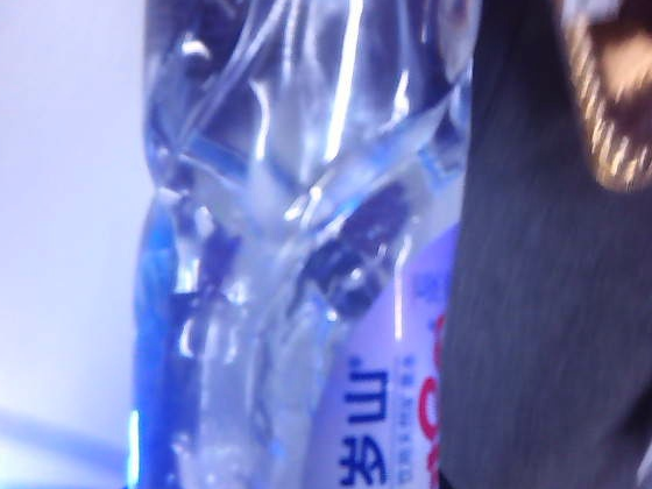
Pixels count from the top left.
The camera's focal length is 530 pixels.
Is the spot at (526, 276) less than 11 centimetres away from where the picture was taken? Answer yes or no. no
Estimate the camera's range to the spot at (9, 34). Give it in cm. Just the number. 21.4
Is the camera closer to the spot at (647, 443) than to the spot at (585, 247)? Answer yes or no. no
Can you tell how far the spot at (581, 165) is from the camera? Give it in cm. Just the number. 22.6
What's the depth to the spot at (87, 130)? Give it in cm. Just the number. 23.0
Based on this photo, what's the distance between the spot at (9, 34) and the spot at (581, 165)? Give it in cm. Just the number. 24.0
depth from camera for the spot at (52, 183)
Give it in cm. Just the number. 23.0
